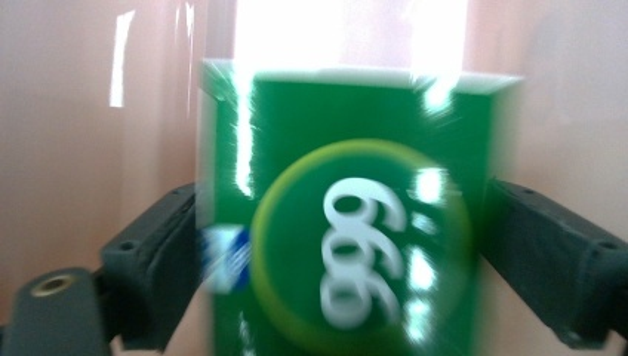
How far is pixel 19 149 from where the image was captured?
181mm

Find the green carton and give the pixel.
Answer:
(356, 223)

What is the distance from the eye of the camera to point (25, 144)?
18.1 cm

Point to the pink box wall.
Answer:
[89,134]
